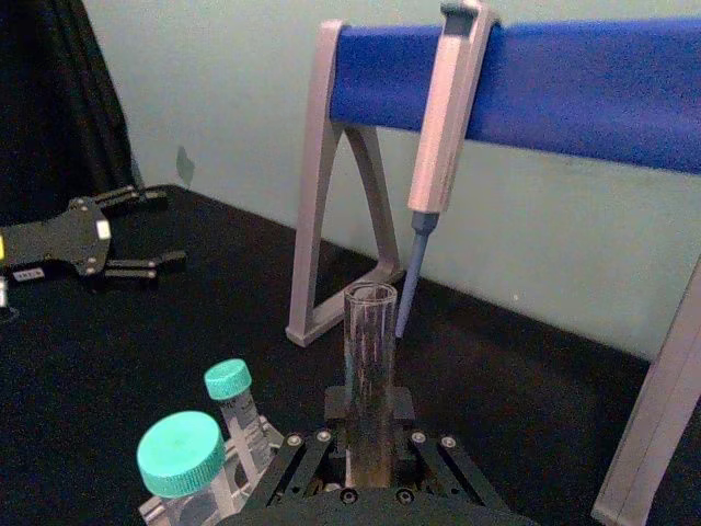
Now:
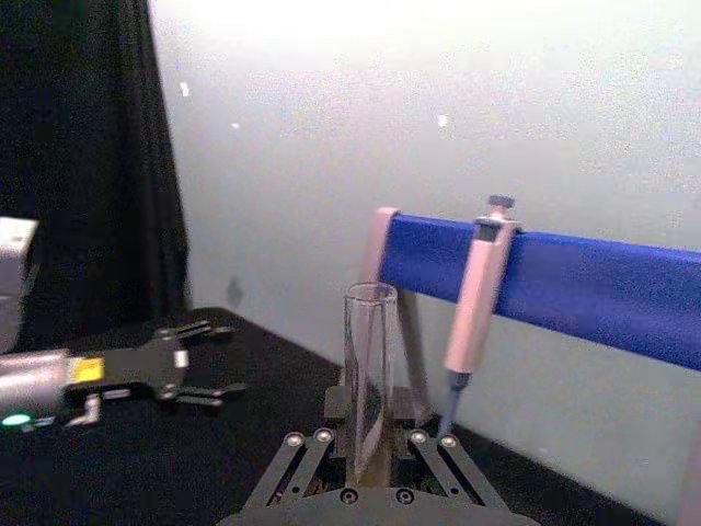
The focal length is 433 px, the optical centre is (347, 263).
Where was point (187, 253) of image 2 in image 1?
[126, 127]
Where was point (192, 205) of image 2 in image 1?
[118, 66]
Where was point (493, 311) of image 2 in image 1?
[464, 136]
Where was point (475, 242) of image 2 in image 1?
[442, 41]
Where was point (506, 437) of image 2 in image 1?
[479, 288]
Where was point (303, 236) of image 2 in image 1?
[248, 87]
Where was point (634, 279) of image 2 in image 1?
[646, 69]
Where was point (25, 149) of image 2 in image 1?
out of view
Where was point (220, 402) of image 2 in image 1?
[156, 273]
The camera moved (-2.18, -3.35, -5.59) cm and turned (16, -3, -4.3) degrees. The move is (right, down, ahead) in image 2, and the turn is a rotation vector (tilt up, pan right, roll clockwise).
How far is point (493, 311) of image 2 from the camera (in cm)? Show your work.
Match in image 1: (464, 136)
Lens distortion: small
With the camera's turn undone = (464, 136) rotated by (-16, 3, 4.3) degrees = (488, 269)
Disparity in y = 269 − 311 = -42 px
Pixels from centre = 269 − 263 = 6 px
Depth = (focal length × move down − pixels from centre × move ahead) / disparity = (433 × (-3.35) − 6 × (-5.59)) / (-42) = (-1450.55 − (-33.54)) / (-42) = -1417.01 / (-42) = 33.7 cm
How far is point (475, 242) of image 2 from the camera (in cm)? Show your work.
Match in image 1: (442, 41)
Lens distortion: small
With the camera's turn undone = (442, 41) rotated by (-16, 3, 4.3) degrees = (467, 183)
Disparity in y = 183 − 242 = -59 px
Pixels from centre = 183 − 263 = -80 px
Depth = (focal length × move down − pixels from centre × move ahead) / disparity = (433 × (-3.35) − (-80) × (-5.59)) / (-59) = (-1450.55 − 447.2) / (-59) = -1897.75 / (-59) = 32.2 cm
